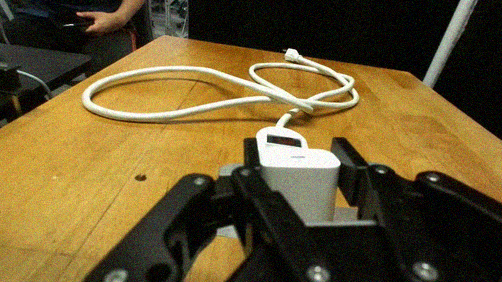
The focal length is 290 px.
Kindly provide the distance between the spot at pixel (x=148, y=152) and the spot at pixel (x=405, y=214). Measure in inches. 9.2 inches
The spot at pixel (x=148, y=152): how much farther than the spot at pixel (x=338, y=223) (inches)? 6.9 inches
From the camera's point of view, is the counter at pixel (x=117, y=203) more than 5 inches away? yes
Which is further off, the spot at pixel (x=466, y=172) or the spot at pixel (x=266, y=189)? the spot at pixel (x=466, y=172)
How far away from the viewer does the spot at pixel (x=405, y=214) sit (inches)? 3.5 inches
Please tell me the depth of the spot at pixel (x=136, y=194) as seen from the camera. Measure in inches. 8.8 inches
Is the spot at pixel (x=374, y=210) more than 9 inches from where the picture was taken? no
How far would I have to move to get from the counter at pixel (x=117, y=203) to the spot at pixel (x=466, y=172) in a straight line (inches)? 14.1 inches
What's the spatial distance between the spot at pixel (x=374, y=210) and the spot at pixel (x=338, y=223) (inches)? 0.7 inches
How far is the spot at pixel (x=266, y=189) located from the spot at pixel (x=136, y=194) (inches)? 6.1 inches
